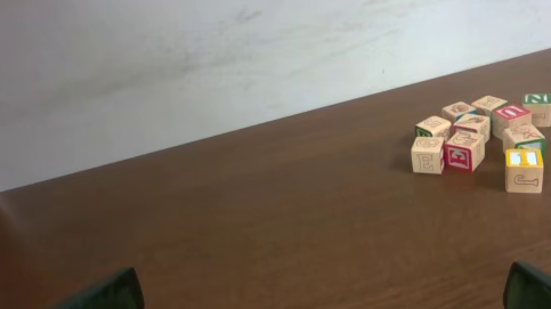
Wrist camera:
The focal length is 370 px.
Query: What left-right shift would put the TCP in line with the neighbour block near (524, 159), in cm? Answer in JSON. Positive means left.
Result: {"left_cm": -18.4}
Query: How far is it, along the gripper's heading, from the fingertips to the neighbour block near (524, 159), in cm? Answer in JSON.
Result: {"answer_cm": 23.5}
